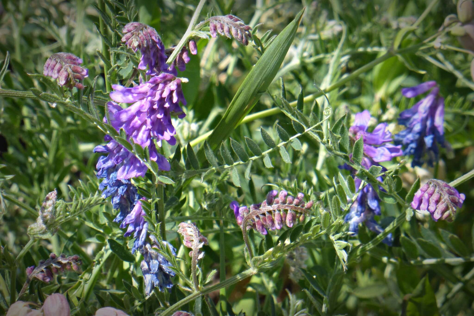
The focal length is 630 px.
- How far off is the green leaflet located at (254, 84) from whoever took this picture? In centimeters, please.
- around 25 cm
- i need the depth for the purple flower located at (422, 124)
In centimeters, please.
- around 31 cm
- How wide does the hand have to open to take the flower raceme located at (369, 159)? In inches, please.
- around 1 in
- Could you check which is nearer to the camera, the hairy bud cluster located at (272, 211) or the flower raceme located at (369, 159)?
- the hairy bud cluster
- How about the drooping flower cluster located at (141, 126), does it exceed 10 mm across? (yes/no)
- yes
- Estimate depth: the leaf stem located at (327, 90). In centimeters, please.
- around 31 cm
